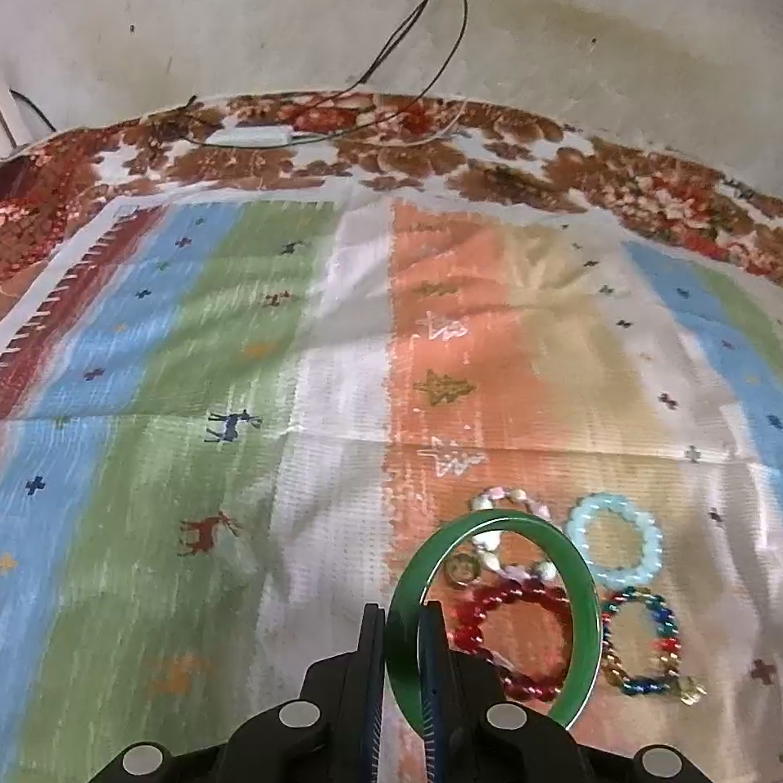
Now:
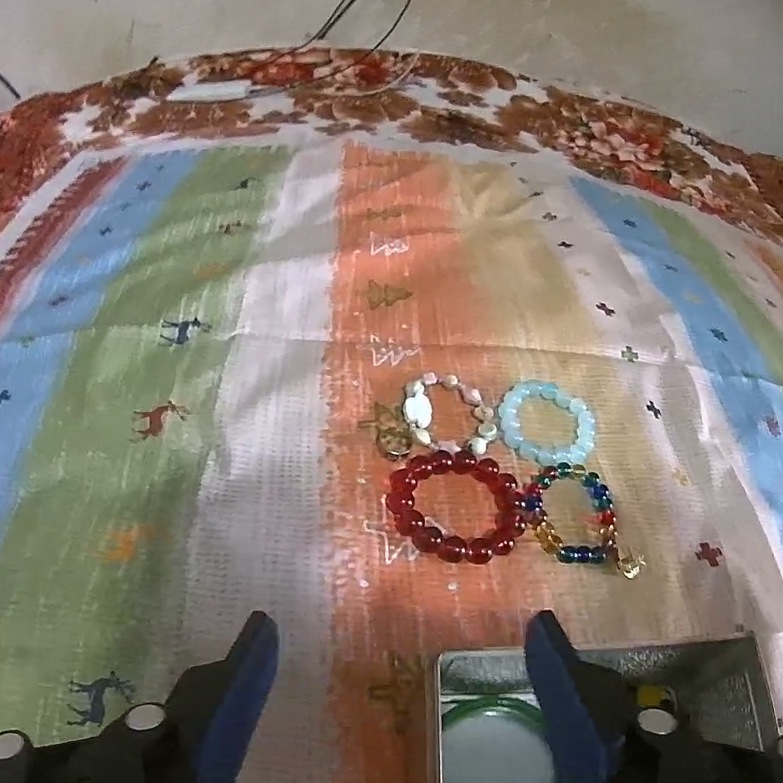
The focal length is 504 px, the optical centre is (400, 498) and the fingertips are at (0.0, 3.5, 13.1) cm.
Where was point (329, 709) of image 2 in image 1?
out of view
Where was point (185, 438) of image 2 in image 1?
[238, 557]
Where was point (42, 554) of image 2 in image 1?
[88, 678]
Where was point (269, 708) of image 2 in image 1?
out of view
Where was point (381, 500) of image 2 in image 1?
[449, 635]
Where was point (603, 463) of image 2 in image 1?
[668, 584]
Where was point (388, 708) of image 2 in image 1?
out of view
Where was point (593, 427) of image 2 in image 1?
[659, 544]
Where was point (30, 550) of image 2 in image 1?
[76, 672]
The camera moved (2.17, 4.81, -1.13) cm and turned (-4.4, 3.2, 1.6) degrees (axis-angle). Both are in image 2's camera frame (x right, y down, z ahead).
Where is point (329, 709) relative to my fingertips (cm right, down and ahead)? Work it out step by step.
Same point in image 1: out of view, so can't triangulate
Depth by eye ≈ 19.7 cm
Right of the camera ≈ -3.0 cm
Down from the camera ≈ 8.9 cm
From the fingertips = (right, down, depth) − fingertips = (-3.0, 8.9, 19.7) − (0.0, 3.5, 13.1) = (-3.0, 5.4, 6.6) cm
Would the fingertips close on that exact spot? no
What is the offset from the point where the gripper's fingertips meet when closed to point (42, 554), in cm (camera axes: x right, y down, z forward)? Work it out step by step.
Same point in image 1: (88, 678)
Lens distortion: too large to triangulate
Depth by eye ≈ 21.0 cm
Right of the camera ≈ -18.4 cm
Down from the camera ≈ 2.9 cm
From the fingertips = (right, down, depth) − fingertips = (-18.4, 2.9, 21.0) − (0.0, 3.5, 13.1) = (-18.4, -0.6, 7.9) cm
Would the fingertips close on that exact spot? no
